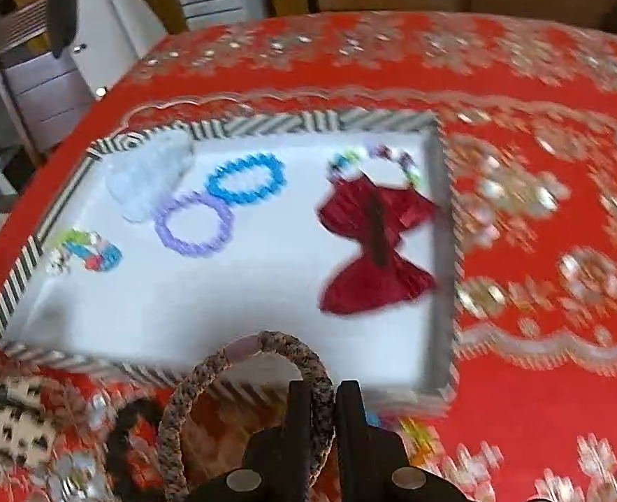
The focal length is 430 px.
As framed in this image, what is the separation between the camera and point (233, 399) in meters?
0.235

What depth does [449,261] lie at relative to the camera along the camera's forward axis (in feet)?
0.794

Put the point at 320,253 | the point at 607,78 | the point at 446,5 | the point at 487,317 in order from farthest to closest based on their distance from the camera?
the point at 446,5, the point at 607,78, the point at 320,253, the point at 487,317

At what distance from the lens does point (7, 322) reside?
0.280 meters

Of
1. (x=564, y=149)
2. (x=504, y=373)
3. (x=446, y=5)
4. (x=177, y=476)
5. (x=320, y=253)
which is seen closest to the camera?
(x=177, y=476)

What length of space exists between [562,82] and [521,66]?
0.171 ft

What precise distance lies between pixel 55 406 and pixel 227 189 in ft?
0.704

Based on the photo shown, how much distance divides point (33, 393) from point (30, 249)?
0.402 feet

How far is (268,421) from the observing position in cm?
22.5

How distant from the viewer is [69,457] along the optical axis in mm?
224

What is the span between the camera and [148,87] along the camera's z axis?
0.528 meters

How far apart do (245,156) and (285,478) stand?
0.328 metres

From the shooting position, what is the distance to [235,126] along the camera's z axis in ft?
1.176

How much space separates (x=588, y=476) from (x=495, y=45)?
486 millimetres

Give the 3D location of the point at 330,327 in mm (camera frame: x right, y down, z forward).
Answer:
(13, 45, 254)

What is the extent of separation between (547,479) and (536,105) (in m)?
0.346

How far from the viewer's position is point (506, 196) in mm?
301

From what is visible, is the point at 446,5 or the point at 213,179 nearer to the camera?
the point at 213,179

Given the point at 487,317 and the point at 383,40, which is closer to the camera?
the point at 487,317

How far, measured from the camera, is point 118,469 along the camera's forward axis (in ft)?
0.706

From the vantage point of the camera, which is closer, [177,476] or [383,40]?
[177,476]

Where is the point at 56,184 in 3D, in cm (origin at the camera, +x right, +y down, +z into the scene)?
(-28.5, -8.1, 42.6)

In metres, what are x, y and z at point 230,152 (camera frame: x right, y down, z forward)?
(-0.070, -0.089, 0.378)
